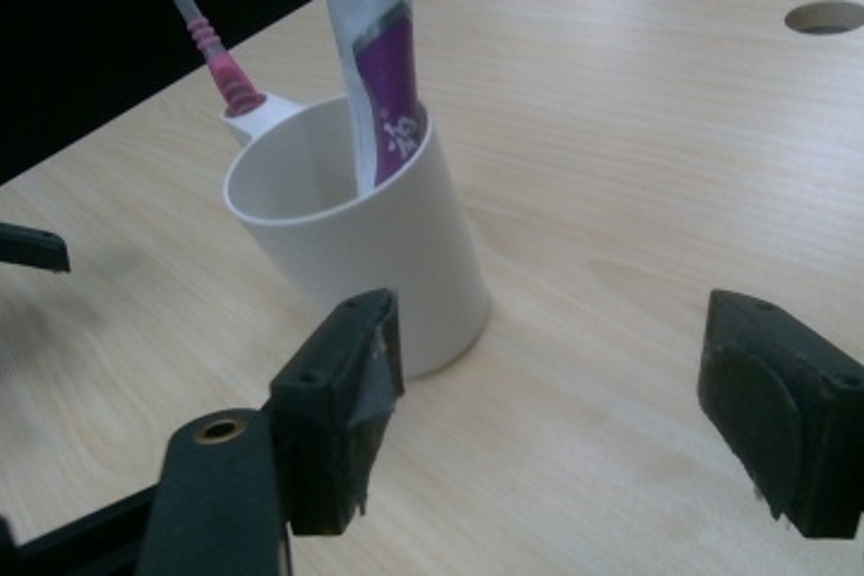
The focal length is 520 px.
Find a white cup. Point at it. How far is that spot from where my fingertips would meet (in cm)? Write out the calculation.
Where the fingertips would meet: at (544, 318), depth ~ 11.2 cm
White cup: at (349, 246), depth ~ 16.8 cm
Ahead = object depth - fingertip depth = 16.8 - 11.2 = 5.6 cm
Right of the fingertips ~ -5.8 cm
Down from the fingertips ~ -2.0 cm
Straight-line distance = sqrt(ahead**2 + right**2 + down**2) = sqrt(5.6**2 + (-5.8)**2 + (-2.0)**2) = 8.3 cm
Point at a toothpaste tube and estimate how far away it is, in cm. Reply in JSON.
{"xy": [370, 80], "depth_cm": 16.9}
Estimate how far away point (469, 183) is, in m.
0.312
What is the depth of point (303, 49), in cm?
51.5
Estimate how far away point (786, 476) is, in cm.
7.5
